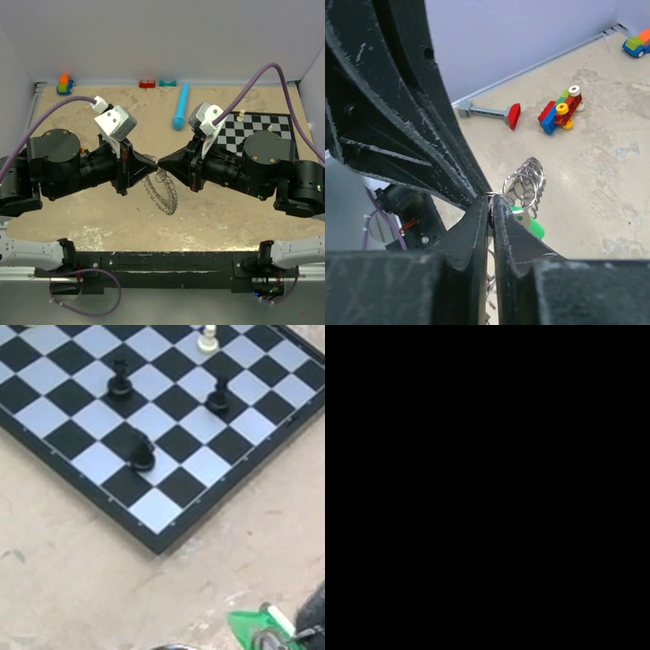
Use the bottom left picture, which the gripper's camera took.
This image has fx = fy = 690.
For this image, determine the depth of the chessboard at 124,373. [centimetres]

I'd estimate 73.2 cm.

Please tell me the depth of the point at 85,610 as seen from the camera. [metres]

Roughly 0.615 m from the viewpoint.

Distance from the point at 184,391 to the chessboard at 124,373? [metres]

approx 0.060 m

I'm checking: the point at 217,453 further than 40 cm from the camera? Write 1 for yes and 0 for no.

1

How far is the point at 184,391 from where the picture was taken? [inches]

It's roughly 28.9 in from the lens.

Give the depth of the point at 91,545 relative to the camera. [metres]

Close to 0.651 m.

